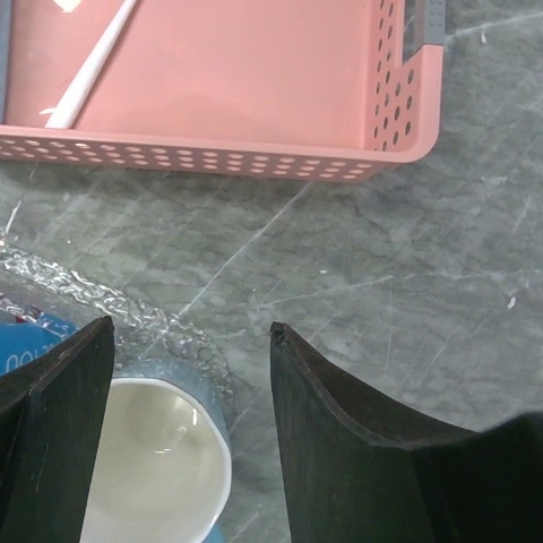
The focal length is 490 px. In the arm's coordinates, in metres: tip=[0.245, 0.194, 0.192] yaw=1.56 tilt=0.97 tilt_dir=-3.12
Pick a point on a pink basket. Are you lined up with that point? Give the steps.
Pink basket: at (253, 87)
Spot straight below the gripper: (212, 324)
Error right in the image ≈ 0.029 m
Error up in the image ≈ 0.163 m
Image right, in the arm's axes = (cos(yaw), sin(yaw)) = (cos(1.56), sin(1.56)) = (0.011, 1.000)
Image up, in the arm's axes = (-sin(yaw), cos(yaw)) = (-1.000, 0.011)
Move = error right · image right + error up · image up = 0.029 · (0.011, 1.000) + 0.163 · (-1.000, 0.011) = (-0.163, 0.031) m
New position = tip + move = (0.245, 0.194) + (-0.163, 0.031) = (0.082, 0.225) m
Distance to move = √((-0.163)² + 0.031²) = 0.166 m
Lined up (within 0.02 m)? 0.166 ≥ 0.02, so no
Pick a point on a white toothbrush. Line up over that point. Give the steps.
White toothbrush: at (77, 91)
Spot straight below the gripper: (212, 324)
Error right in the image ≈ -0.092 m
Error up in the image ≈ 0.158 m
Image right, in the arm's axes = (cos(yaw), sin(yaw)) = (cos(1.56), sin(1.56)) = (0.011, 1.000)
Image up, in the arm's axes = (-sin(yaw), cos(yaw)) = (-1.000, 0.011)
Move = error right · image right + error up · image up = -0.092 · (0.011, 1.000) + 0.158 · (-1.000, 0.011) = (-0.159, -0.090) m
New position = tip + move = (0.245, 0.194) + (-0.159, -0.090) = (0.086, 0.104) m
Distance to move = √((-0.159)² + (-0.090)²) = 0.183 m
Lined up to begin with (within 0.02 m)? 0.183 ≥ 0.02, so no
